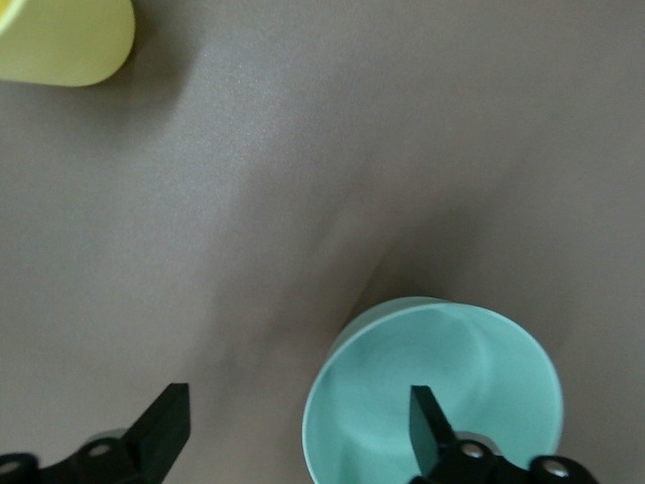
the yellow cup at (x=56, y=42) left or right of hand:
Left.
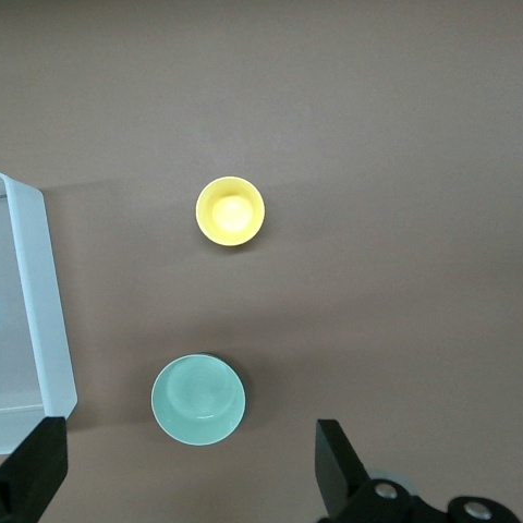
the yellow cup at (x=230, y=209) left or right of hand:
Right.
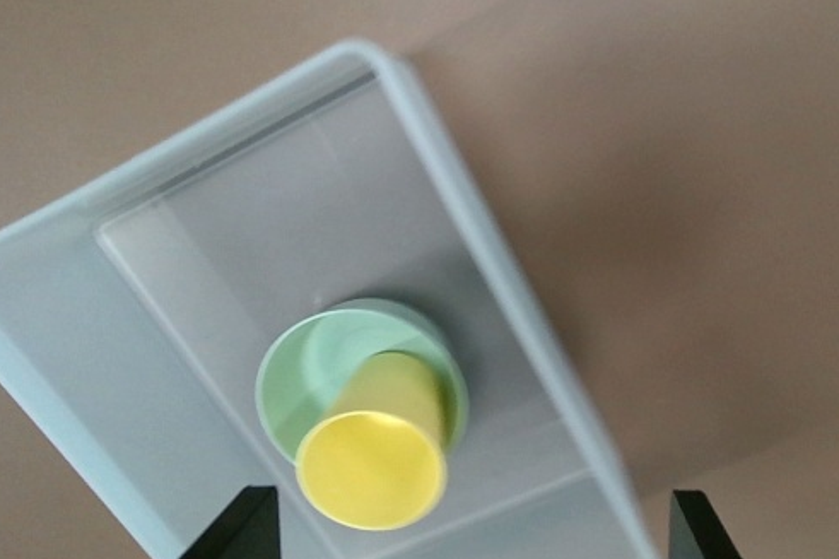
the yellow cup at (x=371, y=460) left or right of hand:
Left.
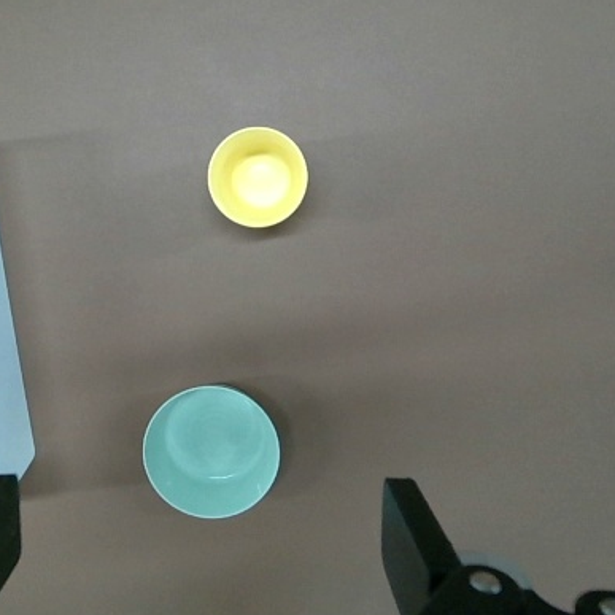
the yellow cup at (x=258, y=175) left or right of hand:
Right.
